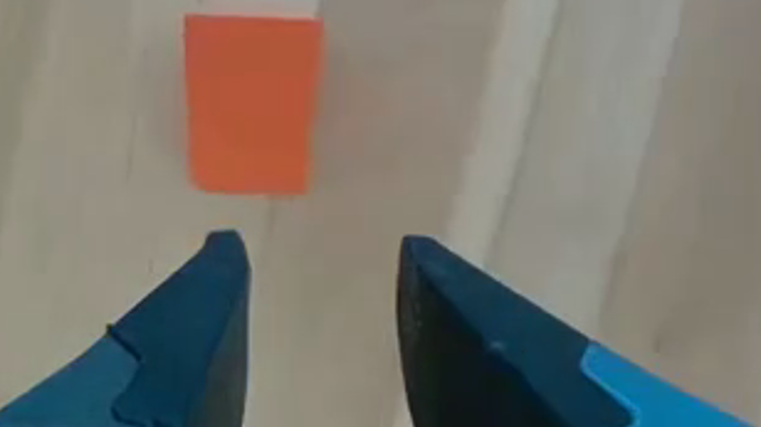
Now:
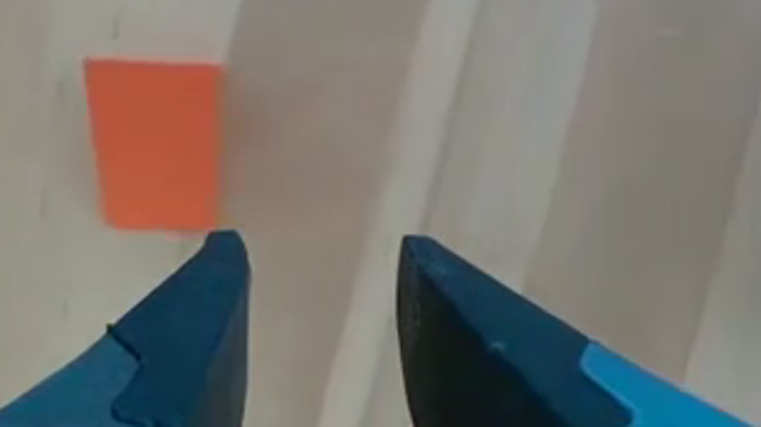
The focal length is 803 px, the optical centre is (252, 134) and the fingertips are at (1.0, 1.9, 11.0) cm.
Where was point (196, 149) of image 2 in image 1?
[291, 108]
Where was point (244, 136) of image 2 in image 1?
[335, 99]
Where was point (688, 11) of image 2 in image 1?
out of view
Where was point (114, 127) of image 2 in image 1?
[208, 84]
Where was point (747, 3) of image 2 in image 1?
out of view
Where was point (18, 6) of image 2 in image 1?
out of view
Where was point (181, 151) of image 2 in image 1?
[276, 111]
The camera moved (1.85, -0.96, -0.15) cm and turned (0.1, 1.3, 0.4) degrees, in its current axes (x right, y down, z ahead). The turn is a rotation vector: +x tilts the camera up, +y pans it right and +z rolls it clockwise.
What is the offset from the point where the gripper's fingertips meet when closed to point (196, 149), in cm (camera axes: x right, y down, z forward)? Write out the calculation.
Match in image 1: (291, 108)
Lens distortion: small
Without the rotation = (291, 108) rotated by (-0.1, -1.3, -0.4) degrees = (273, 109)
Disparity in x = 273 - 196 = 77 px
Pixels from centre = 273 - 252 = 21 px
Depth = (focal length * move right - pixels from centre * move ahead) / disparity = (803 * 1.85 - 21 * (-0.15)) / 77 = (1485.55 - (-3.15)) / 77 = 1488.7 / 77 = 19.3 cm
Right of the camera = (x - centre x) * depth / focal length = (196 - 252) * 19.3 / 803 = -1.3 cm
Down from the camera = (y - centre y) * depth / focal length = (149 - 134) * 19.3 / 803 = 0.4 cm
From the fingertips = (right, down, depth) - fingertips = (-1.3, 0.4, 19.3) - (1.0, 1.9, 11.0) = (-2.3, -1.5, 8.3) cm
Between the fingers? no
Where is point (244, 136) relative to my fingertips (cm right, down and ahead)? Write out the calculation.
Match in image 1: (335, 99)
Lens distortion: small
Without the rotation = (335, 99) rotated by (-0.1, -1.3, -0.4) degrees = (316, 100)
Disparity in x = 316 - 244 = 72 px
Pixels from centre = 316 - 252 = 64 px
Depth = (focal length * move right - pixels from centre * move ahead) / disparity = (803 * 1.85 - 64 * (-0.15)) / 72 = (1485.55 - (-9.6)) / 72 = 1495.15 / 72 = 20.8 cm
Right of the camera = (x - centre x) * depth / focal length = (244 - 252) * 20.8 / 803 = -0.2 cm
Down from the camera = (y - centre y) * depth / focal length = (136 - 134) * 20.8 / 803 = 0.1 cm
From the fingertips = (right, down, depth) - fingertips = (-0.2, 0.1, 20.8) - (1.0, 1.9, 11.0) = (-1.2, -1.8, 9.8) cm
Between the fingers? no
